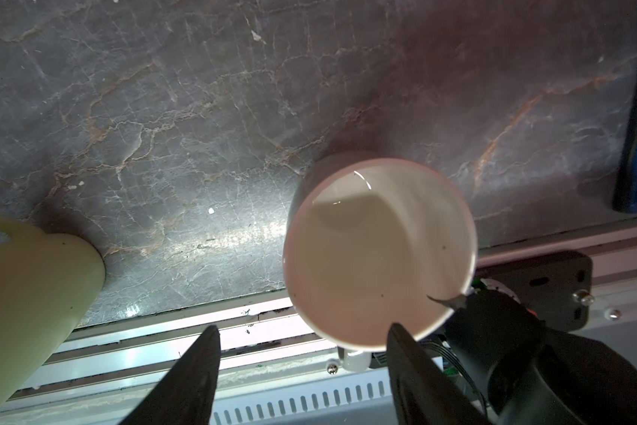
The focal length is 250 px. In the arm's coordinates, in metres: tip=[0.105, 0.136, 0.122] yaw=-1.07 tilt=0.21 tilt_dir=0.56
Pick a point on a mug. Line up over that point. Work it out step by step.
Mug: at (24, 286)
Spot straight below the gripper: (303, 314)
Gap right in the image ~ -0.167 m
Gap up in the image ~ -0.016 m, after correcting for the viewing angle (in raw pixels, the point is above the landing spot)
Image right, in the arm's axes = (cos(yaw), sin(yaw)) = (cos(-1.07), sin(-1.07)) = (0.480, -0.877)
Image up, in the arm's axes = (-sin(yaw), cos(yaw)) = (0.877, 0.480)
Move = gap right * image right + gap up * image up = -0.167 * (0.480, -0.877) + (-0.016) * (0.877, 0.480) = (-0.094, 0.139) m
New position = tip + move = (0.105, 0.136) + (-0.094, 0.139) = (0.011, 0.275) m
Length of the move = sqrt((-0.094)**2 + 0.139**2) = 0.168 m
Lined up before moving (within 0.02 m)? 0.168 >= 0.02, so no
